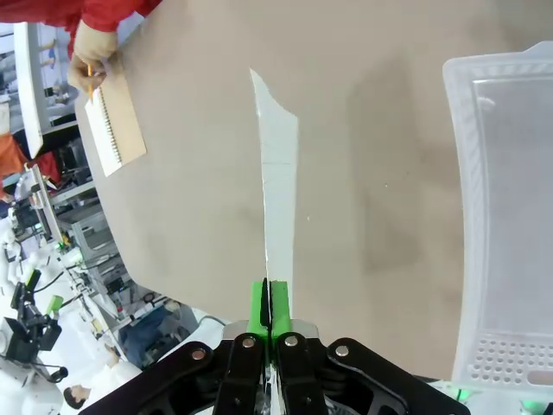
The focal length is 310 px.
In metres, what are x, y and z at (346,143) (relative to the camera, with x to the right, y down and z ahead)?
(0.072, -0.074, 0.310)

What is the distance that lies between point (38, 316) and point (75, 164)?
3.67 meters

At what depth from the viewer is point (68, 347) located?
2.26 meters

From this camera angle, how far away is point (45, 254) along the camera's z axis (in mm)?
2552

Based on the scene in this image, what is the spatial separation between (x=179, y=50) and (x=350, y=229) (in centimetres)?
35.1

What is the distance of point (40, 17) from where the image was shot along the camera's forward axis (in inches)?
15.46

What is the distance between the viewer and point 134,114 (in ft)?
1.80

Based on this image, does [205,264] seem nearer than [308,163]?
No

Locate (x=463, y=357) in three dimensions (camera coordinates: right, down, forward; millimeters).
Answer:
(176, 133, 238)

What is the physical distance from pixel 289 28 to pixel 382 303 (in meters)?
0.33

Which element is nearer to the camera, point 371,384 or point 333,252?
point 371,384

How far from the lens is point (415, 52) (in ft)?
0.75

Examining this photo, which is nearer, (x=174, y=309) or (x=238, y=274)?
(x=238, y=274)

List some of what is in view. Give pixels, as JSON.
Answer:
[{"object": "paper", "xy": [278, 191]}]

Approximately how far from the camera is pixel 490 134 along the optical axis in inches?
8.46

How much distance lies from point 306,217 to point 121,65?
0.48 m

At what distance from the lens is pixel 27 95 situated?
1.39 m

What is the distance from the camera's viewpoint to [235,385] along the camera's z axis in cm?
7.7
